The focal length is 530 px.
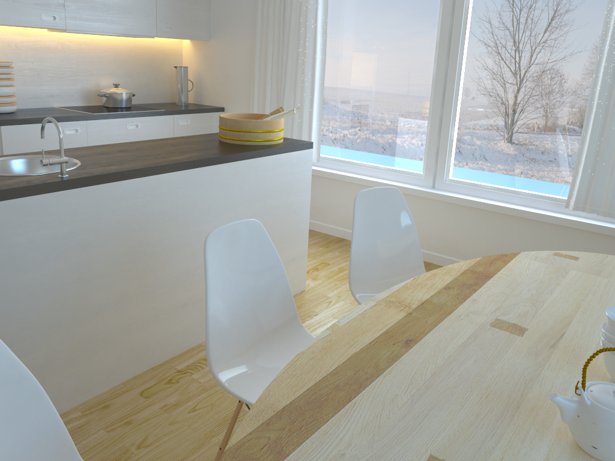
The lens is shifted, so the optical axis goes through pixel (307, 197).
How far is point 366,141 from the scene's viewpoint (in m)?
4.24

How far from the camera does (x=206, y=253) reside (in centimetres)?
161

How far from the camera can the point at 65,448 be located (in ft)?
3.82

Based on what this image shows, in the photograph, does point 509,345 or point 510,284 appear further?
point 510,284

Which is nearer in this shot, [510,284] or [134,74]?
[510,284]

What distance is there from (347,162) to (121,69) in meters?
2.18

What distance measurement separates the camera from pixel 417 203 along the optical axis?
3.95 metres

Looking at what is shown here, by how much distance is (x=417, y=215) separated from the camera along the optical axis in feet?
13.0

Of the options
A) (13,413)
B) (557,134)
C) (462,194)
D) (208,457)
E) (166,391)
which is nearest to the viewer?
(13,413)

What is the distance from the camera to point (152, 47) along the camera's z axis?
4925 millimetres

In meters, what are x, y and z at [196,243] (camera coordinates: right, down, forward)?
(-0.53, 0.22, 2.55)

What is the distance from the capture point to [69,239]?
2.02 metres

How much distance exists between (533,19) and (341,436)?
3.13 meters

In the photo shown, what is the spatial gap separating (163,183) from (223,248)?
2.54ft

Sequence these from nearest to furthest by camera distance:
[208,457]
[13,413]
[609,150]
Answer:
1. [13,413]
2. [208,457]
3. [609,150]

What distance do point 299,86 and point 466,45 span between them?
52.8 inches

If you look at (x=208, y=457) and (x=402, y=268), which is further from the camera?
(x=402, y=268)

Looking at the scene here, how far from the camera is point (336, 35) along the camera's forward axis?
4.23m

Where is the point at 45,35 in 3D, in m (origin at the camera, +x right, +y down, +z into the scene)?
(-2.04, -1.26, 4.14)

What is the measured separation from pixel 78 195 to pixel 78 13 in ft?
8.11

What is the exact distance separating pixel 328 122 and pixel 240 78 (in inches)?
38.4

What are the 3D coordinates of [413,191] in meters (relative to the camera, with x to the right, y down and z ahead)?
(0.78, -0.04, 3.90)

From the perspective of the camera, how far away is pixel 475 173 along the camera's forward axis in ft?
12.3
